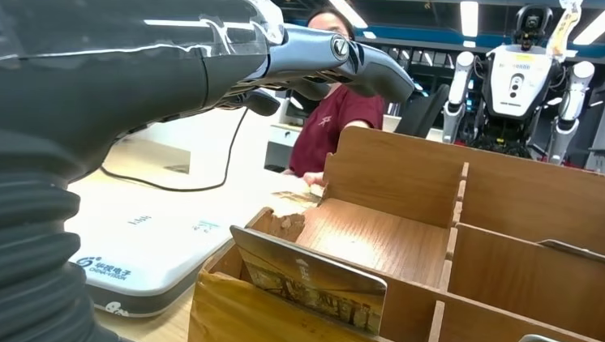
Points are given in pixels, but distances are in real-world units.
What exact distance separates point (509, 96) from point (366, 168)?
6.534 feet

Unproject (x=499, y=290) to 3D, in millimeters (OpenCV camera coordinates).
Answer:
(100, 61, 170)

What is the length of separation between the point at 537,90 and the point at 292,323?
217.2 cm

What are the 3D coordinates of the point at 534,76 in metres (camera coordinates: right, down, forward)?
(1.242, -0.507, 1.823)

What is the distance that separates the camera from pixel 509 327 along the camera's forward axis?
0.413 ft

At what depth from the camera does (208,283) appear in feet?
0.481

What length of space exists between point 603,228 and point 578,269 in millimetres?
82

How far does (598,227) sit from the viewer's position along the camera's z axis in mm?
211

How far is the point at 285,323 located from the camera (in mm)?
132

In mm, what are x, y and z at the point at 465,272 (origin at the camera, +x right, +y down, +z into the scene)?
(85, 53, 177)

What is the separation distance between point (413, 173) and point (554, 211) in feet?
0.307

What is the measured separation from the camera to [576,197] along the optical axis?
0.214 metres

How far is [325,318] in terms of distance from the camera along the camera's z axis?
5.03 inches

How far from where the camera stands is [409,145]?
0.252 metres

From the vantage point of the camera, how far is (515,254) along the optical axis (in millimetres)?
166

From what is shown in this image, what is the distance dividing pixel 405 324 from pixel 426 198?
0.417 feet

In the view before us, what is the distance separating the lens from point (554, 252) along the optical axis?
0.521 feet

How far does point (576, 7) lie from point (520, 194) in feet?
6.814
